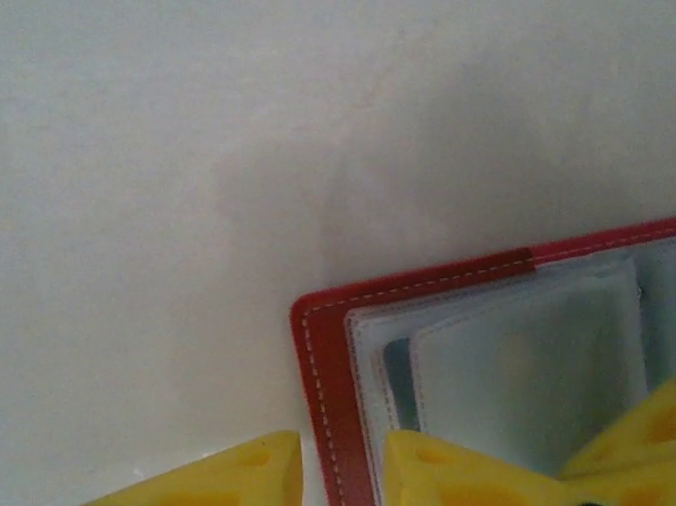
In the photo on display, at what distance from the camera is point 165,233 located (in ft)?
0.376

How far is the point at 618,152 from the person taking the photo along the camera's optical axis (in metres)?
0.124

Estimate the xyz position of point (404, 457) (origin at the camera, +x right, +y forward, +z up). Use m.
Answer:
(0.010, 0.077, -0.031)

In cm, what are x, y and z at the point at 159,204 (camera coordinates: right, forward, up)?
(-3.9, 11.4, 1.1)

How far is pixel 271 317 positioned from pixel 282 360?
0.035 ft

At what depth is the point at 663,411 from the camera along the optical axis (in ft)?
0.339

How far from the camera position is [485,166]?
0.397 feet

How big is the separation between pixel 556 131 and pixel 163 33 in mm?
90

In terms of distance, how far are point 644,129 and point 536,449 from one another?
0.080 m

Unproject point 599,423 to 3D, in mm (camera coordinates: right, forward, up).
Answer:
(62, 123, -41)

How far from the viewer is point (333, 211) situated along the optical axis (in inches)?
4.65

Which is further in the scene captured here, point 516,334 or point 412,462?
point 516,334

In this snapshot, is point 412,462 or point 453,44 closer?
point 412,462

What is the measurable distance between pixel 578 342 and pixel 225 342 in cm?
8.2

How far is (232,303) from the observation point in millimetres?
118

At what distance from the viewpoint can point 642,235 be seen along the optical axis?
0.126m

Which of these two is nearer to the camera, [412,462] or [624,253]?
[412,462]

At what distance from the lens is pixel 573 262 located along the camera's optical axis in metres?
0.124

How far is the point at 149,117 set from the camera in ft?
0.367
